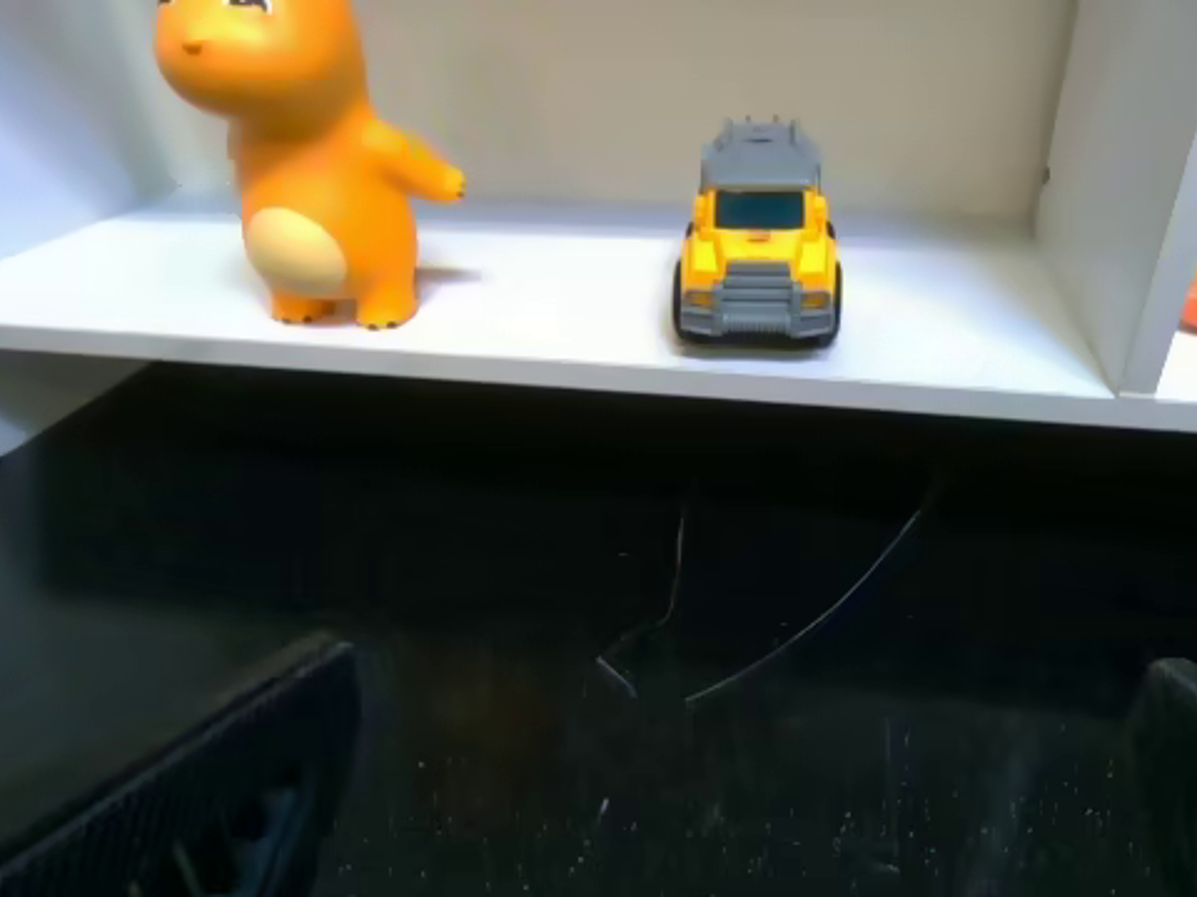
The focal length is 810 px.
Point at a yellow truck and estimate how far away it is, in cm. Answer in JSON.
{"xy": [759, 225], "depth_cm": 28.7}
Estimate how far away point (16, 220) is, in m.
0.42
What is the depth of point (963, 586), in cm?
33.0
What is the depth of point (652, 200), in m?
0.47
